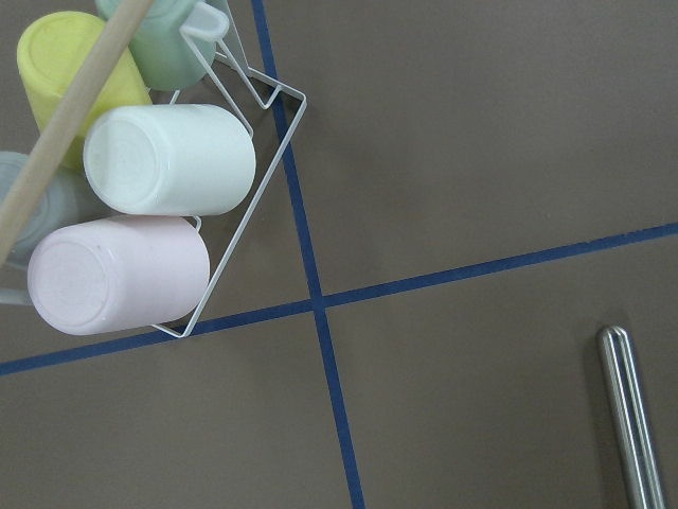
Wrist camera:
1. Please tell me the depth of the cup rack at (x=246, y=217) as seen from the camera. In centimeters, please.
41.3 cm
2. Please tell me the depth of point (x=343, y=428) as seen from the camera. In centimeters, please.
39.9 cm
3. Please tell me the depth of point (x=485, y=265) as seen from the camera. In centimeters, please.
41.4 cm
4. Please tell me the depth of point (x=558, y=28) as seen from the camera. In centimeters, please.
43.6 cm
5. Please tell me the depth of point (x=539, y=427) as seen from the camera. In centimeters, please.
39.9 cm
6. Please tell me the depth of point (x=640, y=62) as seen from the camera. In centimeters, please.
43.3 cm
